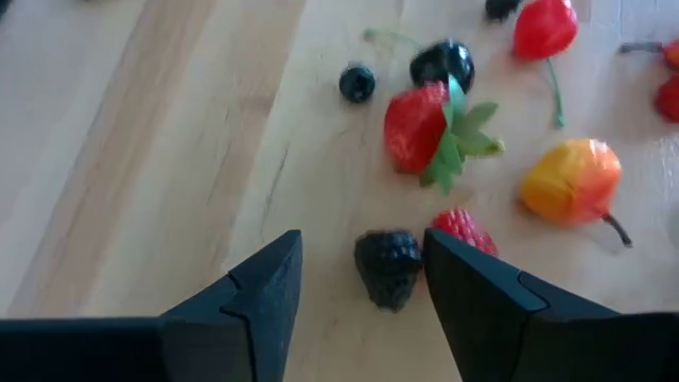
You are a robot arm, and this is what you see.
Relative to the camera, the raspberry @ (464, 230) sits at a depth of 12.0 cm.
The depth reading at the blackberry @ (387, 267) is 11.1 cm.
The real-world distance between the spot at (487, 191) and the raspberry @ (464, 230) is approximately 2.5 cm.
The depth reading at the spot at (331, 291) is 12.4 cm.
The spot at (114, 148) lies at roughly 14.2 cm from the camera.
